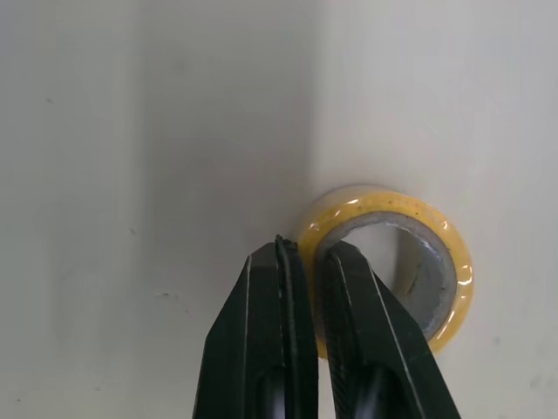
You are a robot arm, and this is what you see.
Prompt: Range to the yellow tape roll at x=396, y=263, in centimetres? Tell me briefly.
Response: About 10.1 cm.

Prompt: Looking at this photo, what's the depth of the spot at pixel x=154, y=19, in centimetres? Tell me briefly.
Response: Maybe 8.6 cm.

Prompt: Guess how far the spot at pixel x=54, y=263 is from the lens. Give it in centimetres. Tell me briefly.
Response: 9.7 cm.

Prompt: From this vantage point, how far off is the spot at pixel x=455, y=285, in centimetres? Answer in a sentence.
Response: It's roughly 8.9 cm from the lens.

